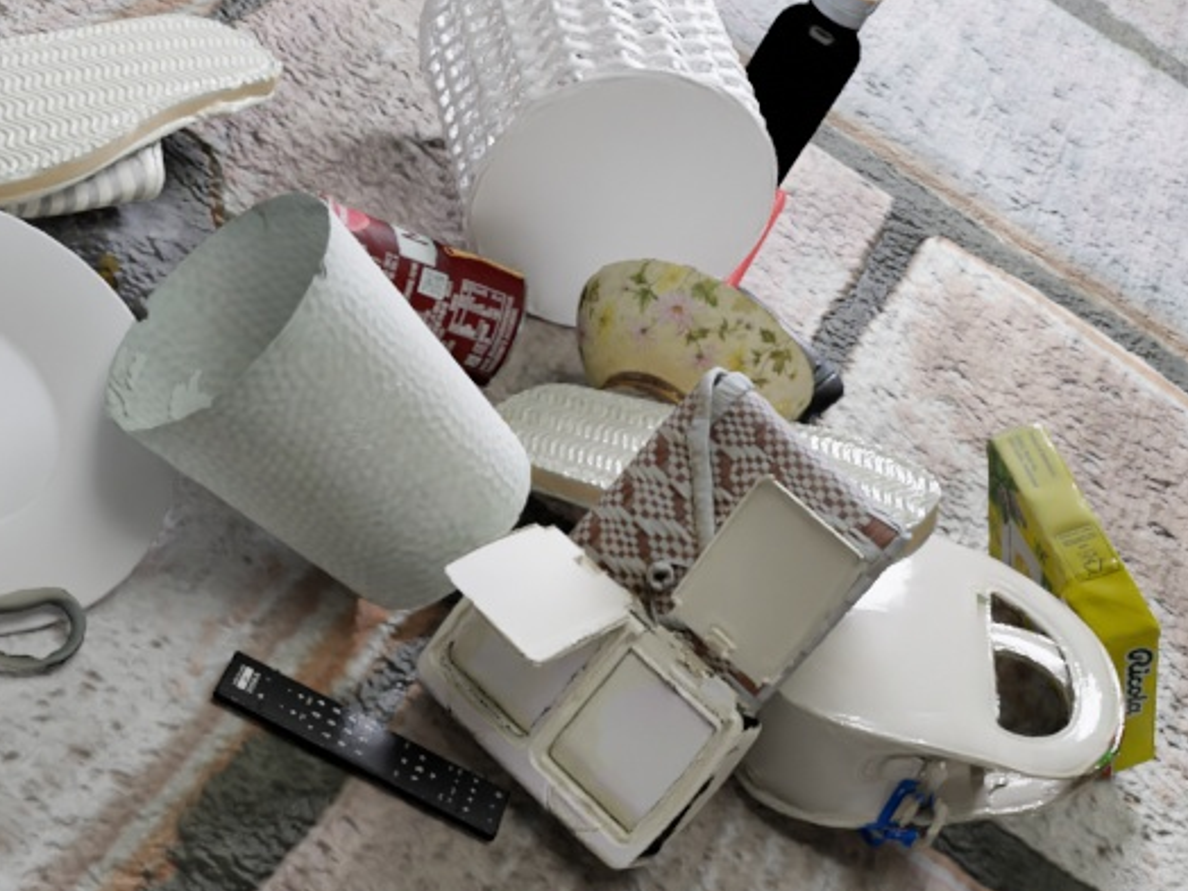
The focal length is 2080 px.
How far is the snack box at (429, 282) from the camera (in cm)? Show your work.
Opposite edges: (331, 202), (486, 384)
Real span ≈ 13.0 cm
Span in pixels = sqrt((486 - 331)^2 + (384 - 202)^2) = 239 px
Depth = focal length * real span / span in pixels = 2080 * 13.0 / 239 = 113.1 cm
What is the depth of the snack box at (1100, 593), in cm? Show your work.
Opposite edges: (988, 441), (1156, 752)
Real span ≈ 20.3 cm
Span in pixels = sqrt((1156 - 988)^2 + (752 - 441)^2) = 353 px
Depth = focal length * real span / span in pixels = 2080 * 20.3 / 353 = 119.6 cm
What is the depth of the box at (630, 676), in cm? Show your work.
Opposite edges: (773, 479), (529, 794)
Real span ≈ 17.3 cm
Span in pixels = sqrt((773 - 529)^2 + (794 - 479)^2) = 398 px
Depth = focal length * real span / span in pixels = 2080 * 17.3 / 398 = 90.4 cm
